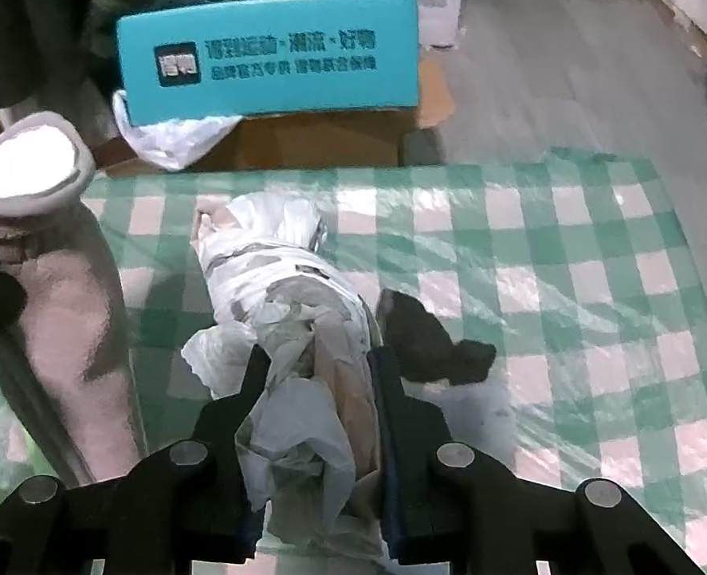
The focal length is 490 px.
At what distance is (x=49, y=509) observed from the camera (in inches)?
2.47

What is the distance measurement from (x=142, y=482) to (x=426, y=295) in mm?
306

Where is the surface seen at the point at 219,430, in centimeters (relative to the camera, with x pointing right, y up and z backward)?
(-2.6, -2.8, -9.1)

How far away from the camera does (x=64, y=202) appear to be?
0.129 metres

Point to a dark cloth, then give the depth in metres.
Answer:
(420, 337), 0.313 metres

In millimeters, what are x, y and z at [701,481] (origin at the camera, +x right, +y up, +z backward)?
(243, -141, -261)

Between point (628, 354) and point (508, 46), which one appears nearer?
point (628, 354)

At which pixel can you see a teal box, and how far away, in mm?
(269, 59), 495 mm

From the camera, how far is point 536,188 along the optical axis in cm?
38.7

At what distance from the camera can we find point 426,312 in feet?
1.061

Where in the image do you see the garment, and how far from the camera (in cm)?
[46, 234], 13.8 cm

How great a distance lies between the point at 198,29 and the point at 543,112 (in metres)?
0.822

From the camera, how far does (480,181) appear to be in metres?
0.391

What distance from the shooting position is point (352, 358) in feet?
0.391

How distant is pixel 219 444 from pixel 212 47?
0.507 m

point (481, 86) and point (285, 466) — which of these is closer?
point (285, 466)

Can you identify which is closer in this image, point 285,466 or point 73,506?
point 73,506

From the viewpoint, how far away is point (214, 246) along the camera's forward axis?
160 mm

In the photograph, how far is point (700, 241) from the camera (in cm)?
81.9

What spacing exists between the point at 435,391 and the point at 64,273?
0.824 feet
